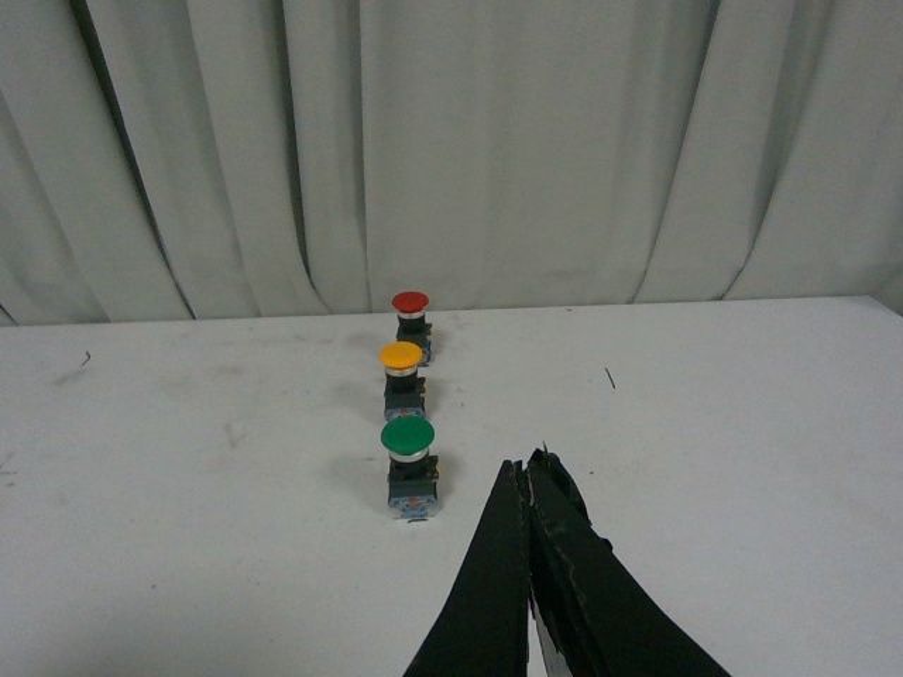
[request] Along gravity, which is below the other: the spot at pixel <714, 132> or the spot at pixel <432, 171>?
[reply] spot at pixel <432, 171>
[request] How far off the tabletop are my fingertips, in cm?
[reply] 26.8
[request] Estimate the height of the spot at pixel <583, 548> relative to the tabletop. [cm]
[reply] 27.7
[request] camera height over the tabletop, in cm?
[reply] 34.0
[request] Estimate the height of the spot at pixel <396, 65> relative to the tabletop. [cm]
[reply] 29.1
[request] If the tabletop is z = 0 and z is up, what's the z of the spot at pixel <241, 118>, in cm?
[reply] 24.9
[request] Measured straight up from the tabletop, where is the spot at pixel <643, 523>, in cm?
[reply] 0.0
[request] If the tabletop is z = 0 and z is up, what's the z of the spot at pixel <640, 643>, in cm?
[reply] 28.1
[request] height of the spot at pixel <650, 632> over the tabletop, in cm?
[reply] 28.1
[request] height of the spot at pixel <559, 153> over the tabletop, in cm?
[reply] 20.1
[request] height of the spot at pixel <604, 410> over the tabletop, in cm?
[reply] 0.0
